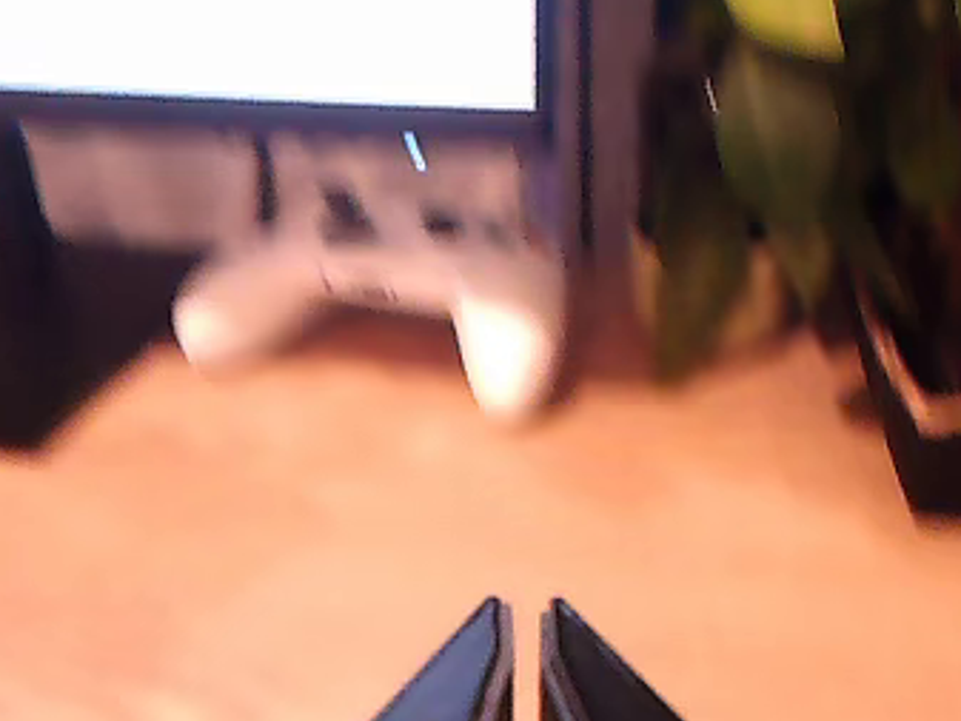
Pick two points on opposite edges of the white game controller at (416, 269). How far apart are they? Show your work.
True size ≈ 12.5 cm
Opposite edges: (258, 242), (562, 295)
Size in pixels = √((562 - 258)² + (295 - 242)²) = 309 px
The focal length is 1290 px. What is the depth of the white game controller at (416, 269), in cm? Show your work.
Depth = focal length · true size / size in pixels = 1290 · 12.5 / 309 = 52.2 cm
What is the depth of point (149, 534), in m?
0.41
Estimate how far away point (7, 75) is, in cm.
44.7
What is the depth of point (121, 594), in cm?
38.5
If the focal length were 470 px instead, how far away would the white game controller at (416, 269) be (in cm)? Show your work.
Depth = focal length · true size / size in pixels = 470 · 12.5 / 309 = 19.0 cm
